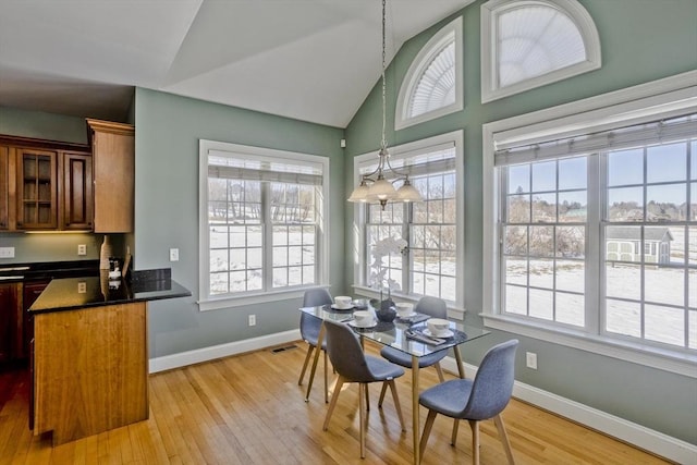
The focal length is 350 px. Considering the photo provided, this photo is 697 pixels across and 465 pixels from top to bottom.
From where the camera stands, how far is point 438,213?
3688mm

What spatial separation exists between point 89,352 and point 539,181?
11.9 ft

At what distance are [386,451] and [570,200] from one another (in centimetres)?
226

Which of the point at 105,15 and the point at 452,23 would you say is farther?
the point at 452,23

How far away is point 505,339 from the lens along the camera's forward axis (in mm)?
3047

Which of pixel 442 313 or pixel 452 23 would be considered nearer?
pixel 442 313

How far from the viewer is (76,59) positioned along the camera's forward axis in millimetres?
2906

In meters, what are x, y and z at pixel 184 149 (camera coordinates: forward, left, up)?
(3.69, 1.71, 0.86)

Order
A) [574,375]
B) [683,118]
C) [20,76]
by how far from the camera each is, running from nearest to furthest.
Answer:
[683,118], [574,375], [20,76]

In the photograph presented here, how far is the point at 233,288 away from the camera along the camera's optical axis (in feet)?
13.4

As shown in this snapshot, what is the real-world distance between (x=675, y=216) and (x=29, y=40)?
15.3 feet

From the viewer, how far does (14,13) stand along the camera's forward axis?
2.35 m

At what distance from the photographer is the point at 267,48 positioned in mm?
3484

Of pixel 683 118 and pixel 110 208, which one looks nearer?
pixel 683 118

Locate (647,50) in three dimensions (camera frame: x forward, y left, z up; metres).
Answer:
(2.26, -1.91, 1.16)

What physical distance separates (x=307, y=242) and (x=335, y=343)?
2479mm

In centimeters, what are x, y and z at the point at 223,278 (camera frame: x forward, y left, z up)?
(400, 141, -52)

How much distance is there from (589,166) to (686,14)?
98 centimetres

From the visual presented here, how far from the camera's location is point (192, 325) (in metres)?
3.75

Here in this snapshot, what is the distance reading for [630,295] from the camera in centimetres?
245

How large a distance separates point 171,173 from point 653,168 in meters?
4.05

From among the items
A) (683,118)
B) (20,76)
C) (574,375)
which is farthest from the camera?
(20,76)

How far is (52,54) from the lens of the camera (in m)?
2.83
